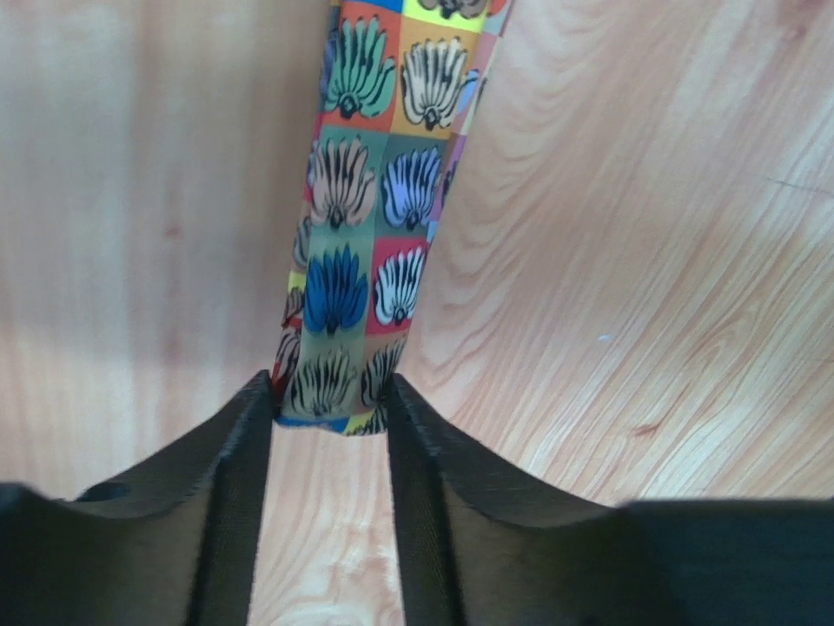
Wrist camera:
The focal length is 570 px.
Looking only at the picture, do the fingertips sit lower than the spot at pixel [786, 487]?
No.
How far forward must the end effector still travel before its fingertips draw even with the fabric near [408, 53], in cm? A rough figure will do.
Estimated 3 centimetres.
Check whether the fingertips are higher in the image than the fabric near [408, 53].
No.
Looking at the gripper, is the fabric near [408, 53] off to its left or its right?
Right, as far as I can tell.
